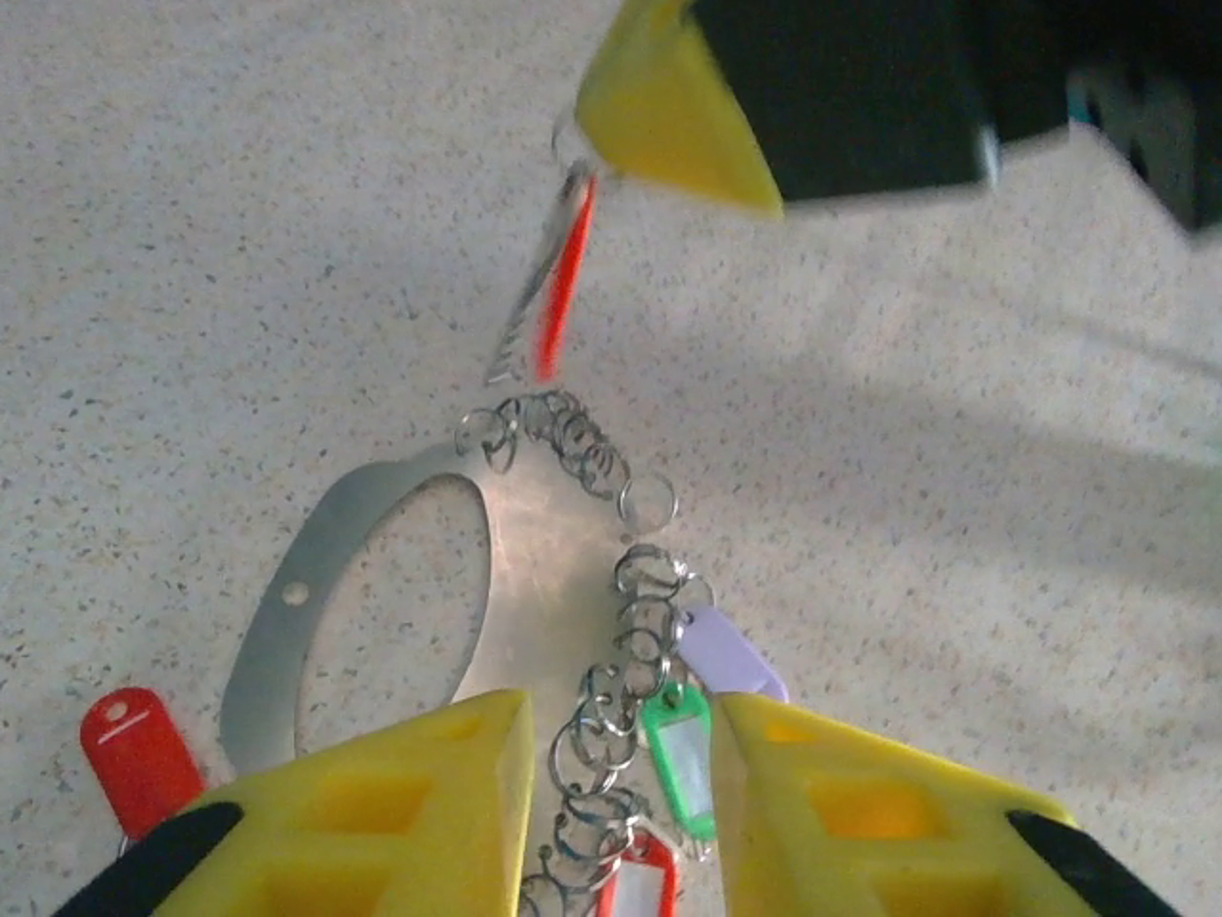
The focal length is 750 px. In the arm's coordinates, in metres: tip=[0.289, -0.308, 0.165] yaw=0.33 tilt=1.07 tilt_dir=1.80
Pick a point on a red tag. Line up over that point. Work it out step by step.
Red tag: pixel (134, 746)
Going straight down, the gripper lands at: (537, 857)
Error right in the image ≈ -0.119 m
Error up in the image ≈ 0.025 m
Image right, in the arm's axes = (cos(yaw), sin(yaw)) = (cos(0.33), sin(0.33)) = (0.946, 0.324)
Image up, in the arm's axes = (-sin(yaw), cos(yaw)) = (-0.324, 0.946)
Move = error right × image right + error up × image up = -0.119 × (0.946, 0.324) + 0.025 × (-0.324, 0.946) = (-0.121, -0.015) m
New position = tip + move = (0.289, -0.308) + (-0.121, -0.015) = (0.168, -0.323) m
Length of the move = √((-0.121)² + (-0.015)²) = 0.122 m
Lined up before moving (within 0.02 m)? 0.122 ≥ 0.02, so no
